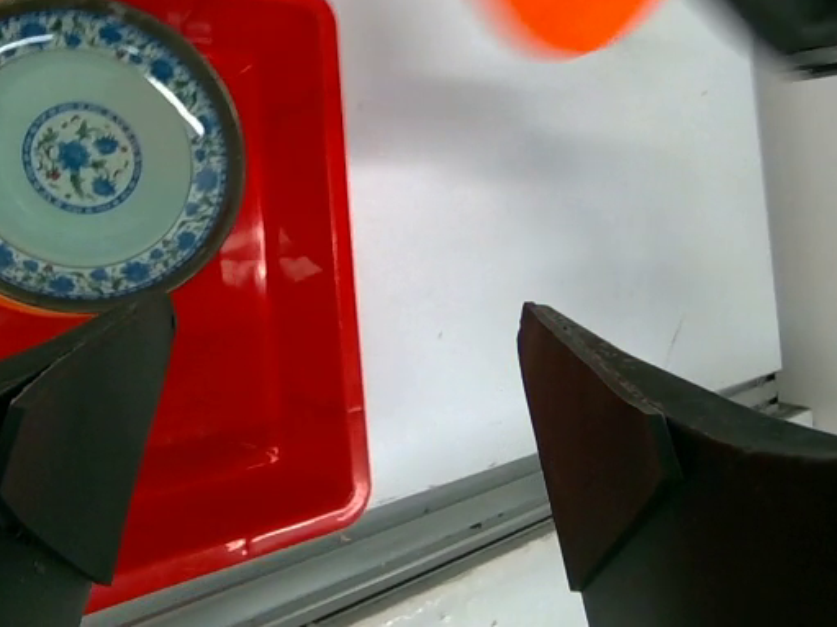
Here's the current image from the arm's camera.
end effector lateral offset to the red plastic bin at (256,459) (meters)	0.061 left
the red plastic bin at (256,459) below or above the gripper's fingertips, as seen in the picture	below
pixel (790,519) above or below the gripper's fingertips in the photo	below
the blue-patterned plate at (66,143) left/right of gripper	left
